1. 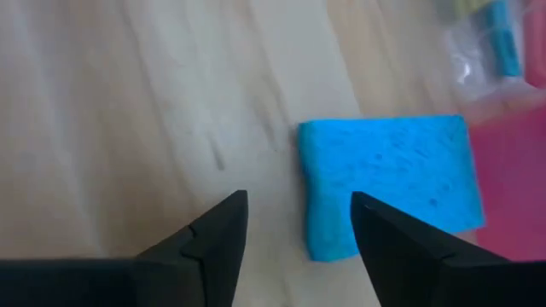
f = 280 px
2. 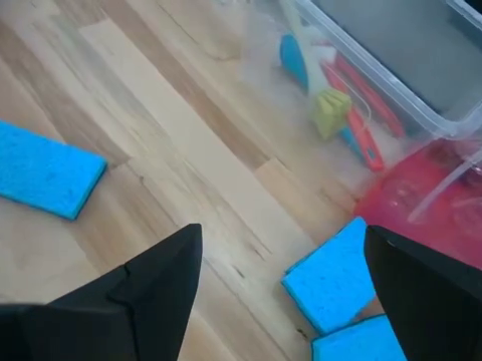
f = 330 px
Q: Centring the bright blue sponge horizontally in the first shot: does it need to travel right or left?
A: Left
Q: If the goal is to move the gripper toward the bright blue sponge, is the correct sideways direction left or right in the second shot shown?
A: Left
